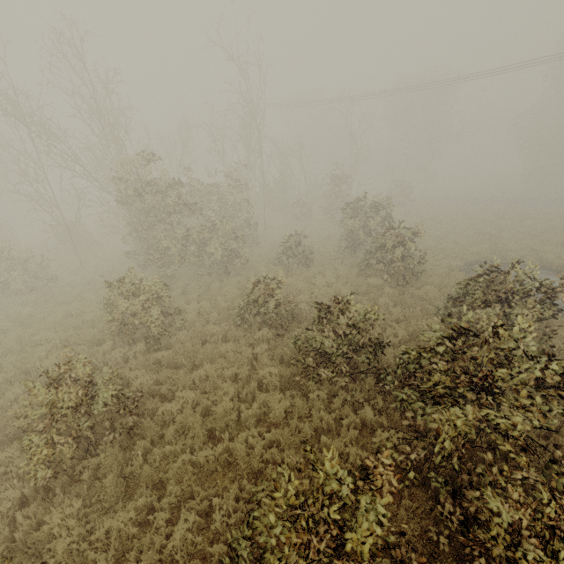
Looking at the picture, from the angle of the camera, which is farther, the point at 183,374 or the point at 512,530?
the point at 183,374

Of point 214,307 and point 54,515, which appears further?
point 214,307

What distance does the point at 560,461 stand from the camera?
152 inches

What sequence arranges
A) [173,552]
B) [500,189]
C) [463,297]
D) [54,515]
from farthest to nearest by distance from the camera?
1. [500,189]
2. [463,297]
3. [54,515]
4. [173,552]

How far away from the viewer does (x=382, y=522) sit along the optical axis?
3.07m

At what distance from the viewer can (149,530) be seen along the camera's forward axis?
4.89 meters

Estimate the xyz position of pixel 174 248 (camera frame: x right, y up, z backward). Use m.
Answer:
(-5.10, 1.56, -13.31)

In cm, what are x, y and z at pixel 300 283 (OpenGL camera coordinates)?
(87, -6, -1362)

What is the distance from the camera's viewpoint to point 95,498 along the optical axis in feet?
17.7

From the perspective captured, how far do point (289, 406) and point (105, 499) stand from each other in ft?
12.8

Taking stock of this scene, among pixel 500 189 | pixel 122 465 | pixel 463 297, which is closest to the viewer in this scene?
pixel 122 465

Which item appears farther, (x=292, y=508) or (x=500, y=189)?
(x=500, y=189)

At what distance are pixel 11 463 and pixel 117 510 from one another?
8.98 ft

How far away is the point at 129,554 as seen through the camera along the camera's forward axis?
459 centimetres

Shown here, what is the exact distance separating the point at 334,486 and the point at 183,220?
56.5 ft

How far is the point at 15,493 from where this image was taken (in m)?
5.21

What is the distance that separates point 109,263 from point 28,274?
13.4 feet

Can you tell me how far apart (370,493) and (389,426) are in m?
2.89

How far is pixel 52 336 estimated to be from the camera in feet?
33.6
